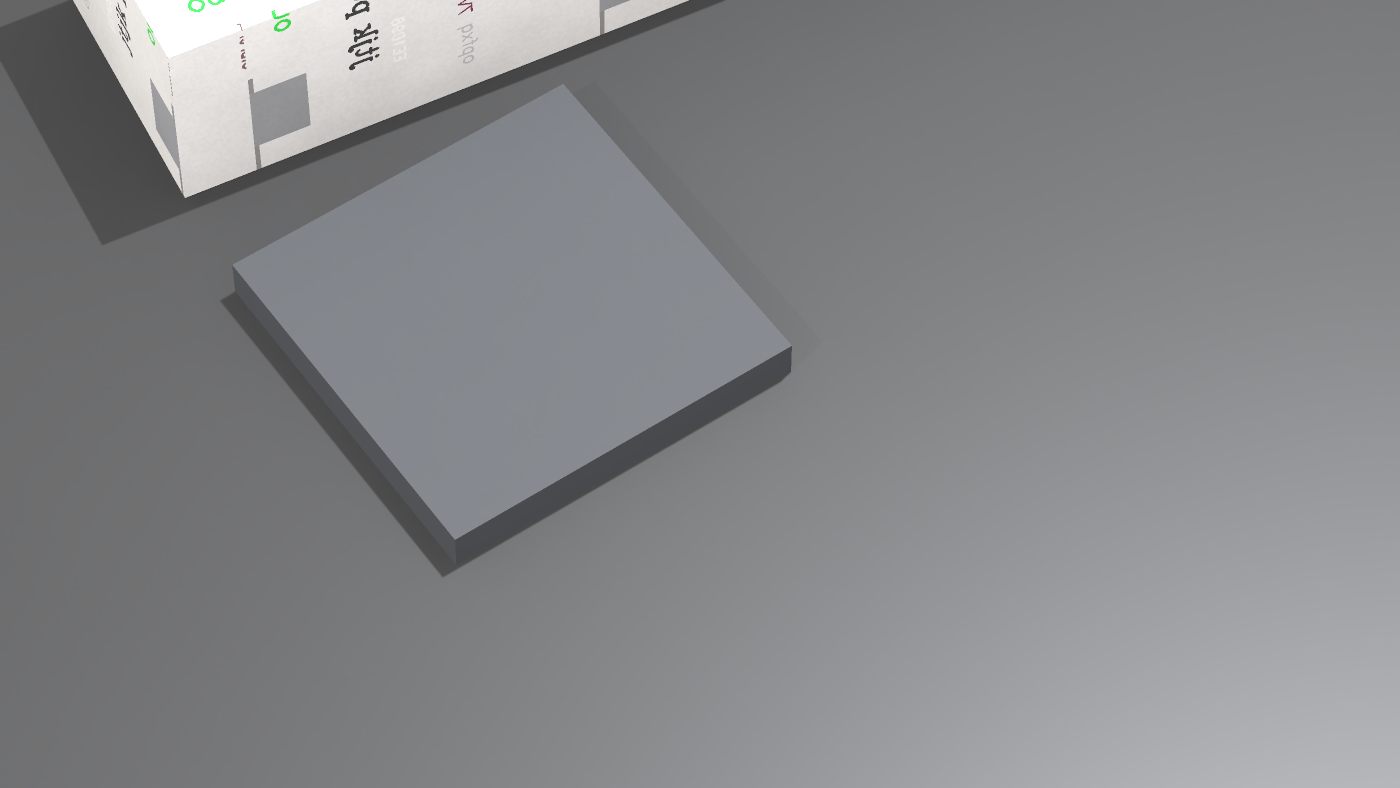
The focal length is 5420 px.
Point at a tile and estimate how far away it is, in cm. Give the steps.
Pixel: (511, 322)
Edges: (338, 418), (681, 220)
Size in the image = √((681 − 338)² + (418 − 220)²) = 396 px
Actual size ≈ 6.6 cm
Distance = focal length × actual size / size in the image = 5420 × 6.6 / 396 = 90.3 cm
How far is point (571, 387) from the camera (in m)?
0.865
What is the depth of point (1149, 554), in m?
0.856
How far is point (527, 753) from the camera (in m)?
0.835
